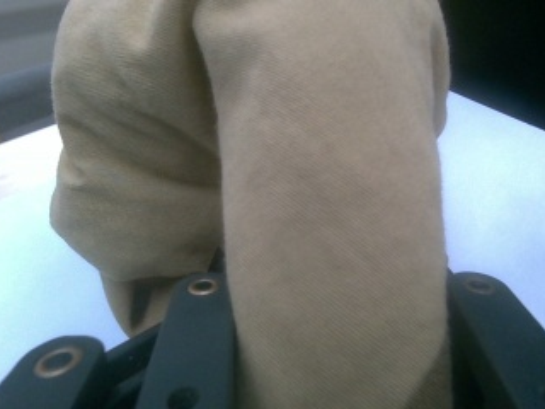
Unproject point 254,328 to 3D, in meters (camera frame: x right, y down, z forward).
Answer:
(-0.003, 0.022, 0.065)

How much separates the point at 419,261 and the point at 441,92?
50 millimetres

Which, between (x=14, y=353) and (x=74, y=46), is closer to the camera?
(x=74, y=46)

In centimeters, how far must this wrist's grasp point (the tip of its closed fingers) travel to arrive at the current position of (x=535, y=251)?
25.7

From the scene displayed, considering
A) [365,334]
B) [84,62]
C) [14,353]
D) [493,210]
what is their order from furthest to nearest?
[493,210], [14,353], [84,62], [365,334]

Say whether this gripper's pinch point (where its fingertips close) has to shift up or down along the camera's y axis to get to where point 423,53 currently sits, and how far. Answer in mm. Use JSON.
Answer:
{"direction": "up", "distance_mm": 39}

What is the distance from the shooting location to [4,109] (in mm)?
1314

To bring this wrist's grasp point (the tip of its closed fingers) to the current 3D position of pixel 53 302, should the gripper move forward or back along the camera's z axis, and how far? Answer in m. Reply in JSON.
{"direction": "forward", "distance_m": 0.109}

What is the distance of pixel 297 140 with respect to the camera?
62 millimetres

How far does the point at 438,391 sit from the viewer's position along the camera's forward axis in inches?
2.52

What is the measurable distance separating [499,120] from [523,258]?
20.5cm

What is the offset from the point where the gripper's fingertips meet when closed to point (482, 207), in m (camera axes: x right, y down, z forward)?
(0.168, -0.005, 0.198)

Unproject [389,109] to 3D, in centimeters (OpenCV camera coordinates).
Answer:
(2.1, -1.7, 6.4)

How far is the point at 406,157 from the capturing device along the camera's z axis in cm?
6.5

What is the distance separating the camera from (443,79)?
0.090 metres

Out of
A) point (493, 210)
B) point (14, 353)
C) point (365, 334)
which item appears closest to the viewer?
point (365, 334)

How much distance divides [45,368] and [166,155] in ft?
0.168

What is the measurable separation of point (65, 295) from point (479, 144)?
390 mm

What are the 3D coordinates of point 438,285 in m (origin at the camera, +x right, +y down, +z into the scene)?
(0.031, 0.015, 0.067)

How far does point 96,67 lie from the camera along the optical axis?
8.1 centimetres

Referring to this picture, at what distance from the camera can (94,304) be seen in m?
0.224

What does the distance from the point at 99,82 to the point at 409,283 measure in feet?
0.249

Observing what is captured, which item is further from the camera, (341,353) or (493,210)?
(493,210)

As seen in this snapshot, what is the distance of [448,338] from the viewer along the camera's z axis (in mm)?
68

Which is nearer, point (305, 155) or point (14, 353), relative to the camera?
point (305, 155)

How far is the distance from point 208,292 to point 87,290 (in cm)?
18.6

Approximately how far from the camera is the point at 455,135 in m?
0.382
